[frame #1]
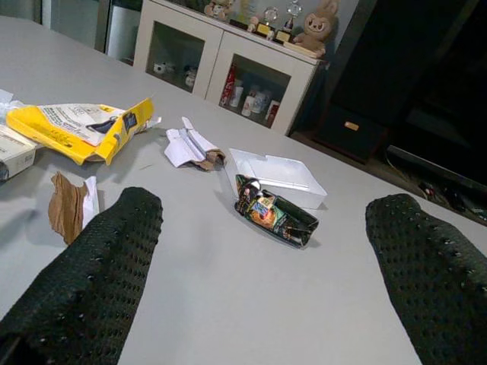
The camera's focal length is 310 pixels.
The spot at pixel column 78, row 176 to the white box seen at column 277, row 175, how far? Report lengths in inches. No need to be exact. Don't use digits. Eleven inches
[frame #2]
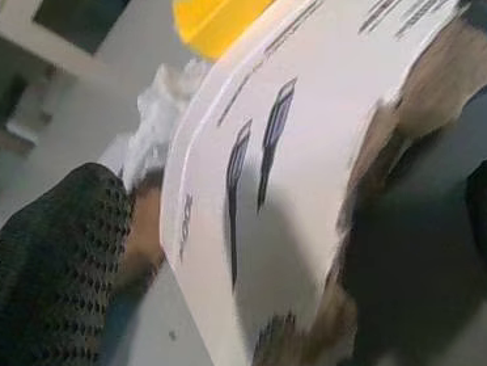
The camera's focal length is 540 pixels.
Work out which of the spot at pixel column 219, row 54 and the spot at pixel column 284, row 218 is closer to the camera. The spot at pixel column 284, row 218
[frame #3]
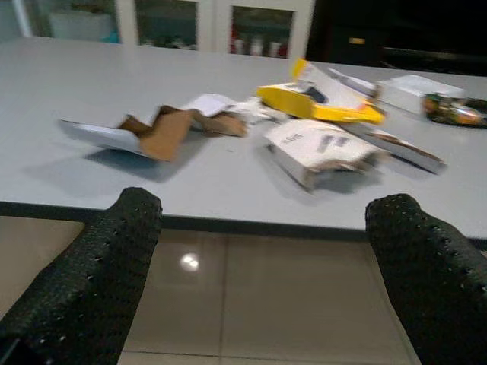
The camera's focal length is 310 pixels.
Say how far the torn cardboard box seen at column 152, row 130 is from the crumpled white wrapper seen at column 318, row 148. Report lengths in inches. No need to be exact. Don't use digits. Seven inches
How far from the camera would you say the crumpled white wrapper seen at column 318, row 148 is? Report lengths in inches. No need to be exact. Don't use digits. Twelve inches
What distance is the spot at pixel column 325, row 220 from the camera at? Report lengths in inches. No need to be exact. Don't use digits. Eleven inches
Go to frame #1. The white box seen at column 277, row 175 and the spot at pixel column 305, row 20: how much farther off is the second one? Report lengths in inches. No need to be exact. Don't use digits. Thirty-one inches
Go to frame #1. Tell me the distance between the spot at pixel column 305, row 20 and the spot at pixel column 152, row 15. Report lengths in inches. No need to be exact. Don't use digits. Twenty-four inches
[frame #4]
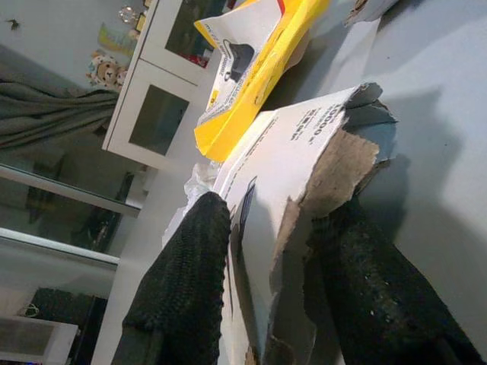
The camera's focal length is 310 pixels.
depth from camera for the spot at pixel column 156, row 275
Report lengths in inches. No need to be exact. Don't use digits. Three inches
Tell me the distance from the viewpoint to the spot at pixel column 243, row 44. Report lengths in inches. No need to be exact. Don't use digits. Nine inches
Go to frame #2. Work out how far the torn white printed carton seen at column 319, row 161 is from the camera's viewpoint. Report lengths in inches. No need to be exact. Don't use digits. Three inches
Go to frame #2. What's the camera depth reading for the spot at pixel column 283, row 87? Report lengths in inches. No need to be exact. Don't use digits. Five inches
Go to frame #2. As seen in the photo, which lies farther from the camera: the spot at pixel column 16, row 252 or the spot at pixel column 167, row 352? The spot at pixel column 167, row 352
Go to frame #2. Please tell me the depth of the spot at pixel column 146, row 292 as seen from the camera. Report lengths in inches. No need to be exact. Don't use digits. Nine inches
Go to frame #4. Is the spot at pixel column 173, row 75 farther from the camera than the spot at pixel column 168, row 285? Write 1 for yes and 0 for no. 1
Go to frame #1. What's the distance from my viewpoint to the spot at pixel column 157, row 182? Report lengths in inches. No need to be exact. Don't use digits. Sixteen inches
